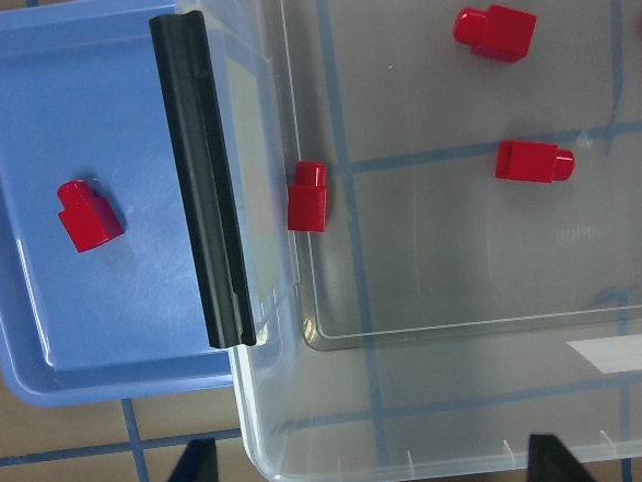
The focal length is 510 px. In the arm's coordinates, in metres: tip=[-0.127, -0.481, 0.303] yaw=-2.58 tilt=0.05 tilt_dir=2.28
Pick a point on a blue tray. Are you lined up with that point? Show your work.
Blue tray: pixel (102, 323)
Spot straight below the gripper: (343, 276)
Error right in the picture: about -0.223 m
Error up in the picture: about -0.041 m
Picture right, in the arm's axes = (cos(yaw), sin(yaw)) = (cos(-2.58), sin(-2.58)) = (-0.846, -0.533)
Picture up, in the arm's axes = (-sin(yaw), cos(yaw)) = (0.533, -0.846)
Move = error right * picture right + error up * picture up = -0.223 * (-0.846, -0.533) + (-0.041) * (0.533, -0.846) = (0.167, 0.154) m
Goal = tip + move = (-0.127, -0.481) + (0.167, 0.154) = (0.040, -0.327) m
Distance to move = sqrt(0.167^2 + 0.154^2) = 0.227 m
Lined up (within 0.02 m)? 0.227 >= 0.02, so no
